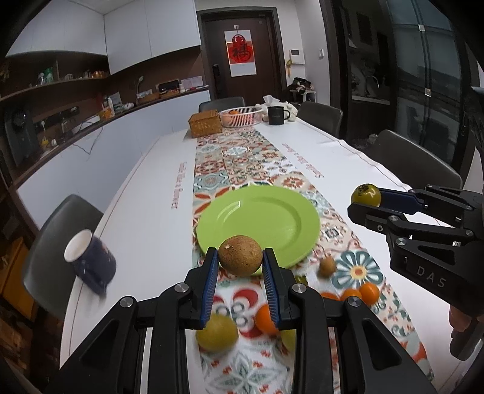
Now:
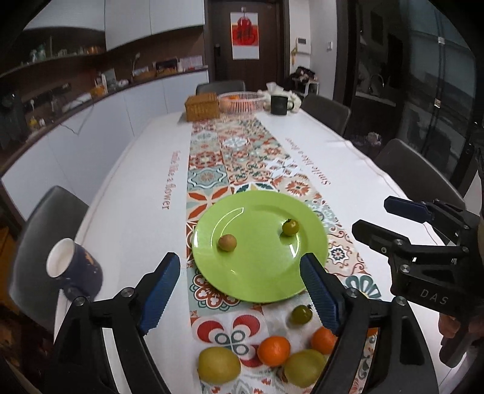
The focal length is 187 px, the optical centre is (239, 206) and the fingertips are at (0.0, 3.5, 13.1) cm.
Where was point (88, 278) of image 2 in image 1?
[102, 264]
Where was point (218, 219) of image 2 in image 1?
[220, 212]
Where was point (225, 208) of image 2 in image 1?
[225, 202]
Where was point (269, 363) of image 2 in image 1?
[267, 333]
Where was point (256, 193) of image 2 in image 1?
[254, 188]
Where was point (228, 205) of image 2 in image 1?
[227, 200]
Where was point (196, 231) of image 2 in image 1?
[200, 223]
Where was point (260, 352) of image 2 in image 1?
[258, 322]
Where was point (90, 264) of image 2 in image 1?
[105, 252]
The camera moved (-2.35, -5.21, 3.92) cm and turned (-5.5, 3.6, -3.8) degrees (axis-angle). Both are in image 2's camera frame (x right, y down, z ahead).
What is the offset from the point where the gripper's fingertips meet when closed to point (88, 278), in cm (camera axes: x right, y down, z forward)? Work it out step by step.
In image 1: (102, 264)
Lens distortion: too large to triangulate
Estimated depth ≈ 20.6 cm
Right of the camera ≈ -24.2 cm
Down from the camera ≈ 11.5 cm
Offset = (right, down, depth) - fingertips = (-24.2, 11.5, 20.6) - (0.0, 3.5, 13.1) = (-24.2, 8.0, 7.5) cm
Would the fingertips close on that exact spot? no
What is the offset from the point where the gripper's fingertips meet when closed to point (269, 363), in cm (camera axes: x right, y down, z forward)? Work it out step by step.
In image 1: (267, 333)
Lens distortion: too large to triangulate
Estimated depth ≈ 15.0 cm
Right of the camera ≈ 3.2 cm
Down from the camera ≈ 17.5 cm
Offset = (right, down, depth) - fingertips = (3.2, 17.5, 15.0) - (0.0, 3.5, 13.1) = (3.2, 14.0, 1.9) cm
Would the fingertips close on that exact spot? no
